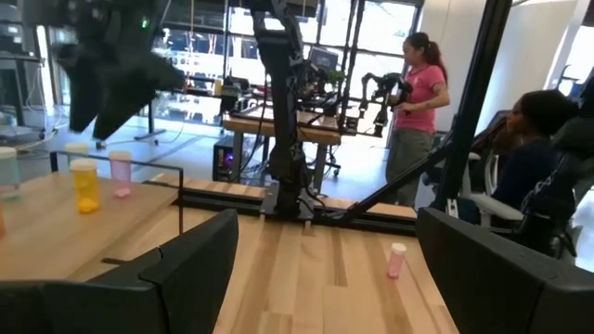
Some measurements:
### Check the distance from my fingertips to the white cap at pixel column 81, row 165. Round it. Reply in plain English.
I estimate 14 inches.

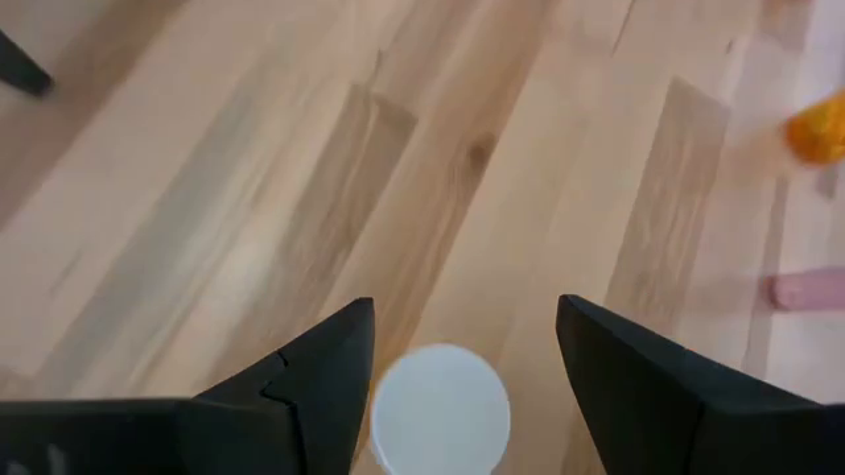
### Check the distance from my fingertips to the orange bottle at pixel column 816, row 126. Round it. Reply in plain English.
I estimate 12 inches.

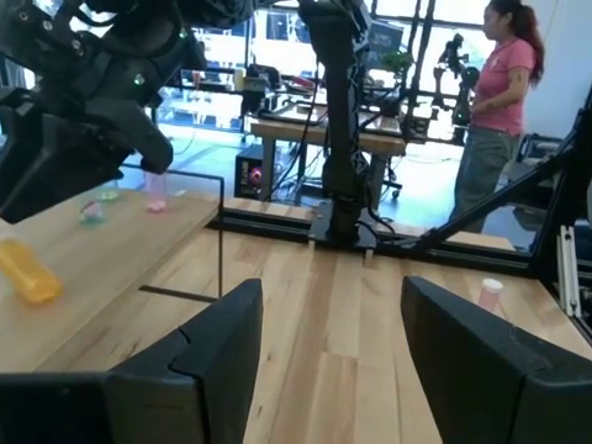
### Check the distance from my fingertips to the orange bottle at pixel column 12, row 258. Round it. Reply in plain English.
I estimate 12 inches.

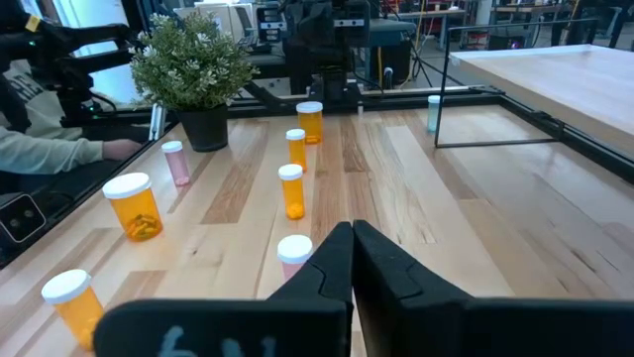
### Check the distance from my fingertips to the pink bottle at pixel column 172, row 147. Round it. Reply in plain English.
I estimate 16 inches.

